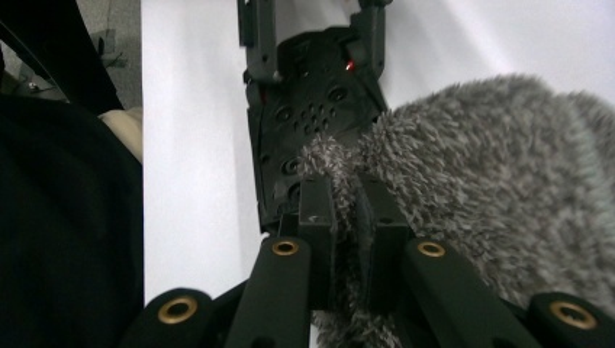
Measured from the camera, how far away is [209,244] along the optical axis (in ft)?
0.519

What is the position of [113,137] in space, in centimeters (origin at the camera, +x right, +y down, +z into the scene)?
(-18.9, -3.6, 30.7)

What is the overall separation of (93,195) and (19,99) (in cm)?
15.8

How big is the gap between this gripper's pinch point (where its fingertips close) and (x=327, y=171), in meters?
0.017

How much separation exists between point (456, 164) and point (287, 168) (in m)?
0.075

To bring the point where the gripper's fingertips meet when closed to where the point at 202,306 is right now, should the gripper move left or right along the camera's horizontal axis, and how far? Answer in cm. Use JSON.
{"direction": "left", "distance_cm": 2.7}

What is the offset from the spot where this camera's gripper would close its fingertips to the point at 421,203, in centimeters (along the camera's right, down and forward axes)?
(2.7, 0.3, -1.4)

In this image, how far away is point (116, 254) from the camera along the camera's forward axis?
234 millimetres

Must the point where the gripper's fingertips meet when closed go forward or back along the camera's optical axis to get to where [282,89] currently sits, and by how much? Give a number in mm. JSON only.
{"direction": "forward", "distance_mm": 54}

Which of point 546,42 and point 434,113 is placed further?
point 546,42

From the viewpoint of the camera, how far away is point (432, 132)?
0.361ft

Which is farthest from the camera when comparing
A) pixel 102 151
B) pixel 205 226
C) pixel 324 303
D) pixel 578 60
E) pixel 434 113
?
pixel 102 151

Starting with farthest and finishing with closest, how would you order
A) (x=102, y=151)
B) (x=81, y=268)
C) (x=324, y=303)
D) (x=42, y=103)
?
(x=42, y=103)
(x=102, y=151)
(x=81, y=268)
(x=324, y=303)

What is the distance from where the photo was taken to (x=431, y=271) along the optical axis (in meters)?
0.060

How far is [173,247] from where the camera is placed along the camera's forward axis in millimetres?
159

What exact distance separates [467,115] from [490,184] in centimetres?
2.8

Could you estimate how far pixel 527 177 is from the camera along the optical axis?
99 millimetres

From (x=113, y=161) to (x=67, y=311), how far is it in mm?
129

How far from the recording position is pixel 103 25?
132.9 centimetres

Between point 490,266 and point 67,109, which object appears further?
point 67,109

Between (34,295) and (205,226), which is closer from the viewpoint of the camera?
(205,226)

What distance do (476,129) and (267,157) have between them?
0.305 ft

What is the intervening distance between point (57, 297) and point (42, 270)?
21mm

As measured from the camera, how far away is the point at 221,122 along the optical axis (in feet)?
0.631

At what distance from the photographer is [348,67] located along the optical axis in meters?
0.162

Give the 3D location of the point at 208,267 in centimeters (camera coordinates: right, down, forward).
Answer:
(-4.8, 4.6, 15.3)

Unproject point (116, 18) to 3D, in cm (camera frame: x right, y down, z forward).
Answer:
(-82.0, -67.2, 134.7)
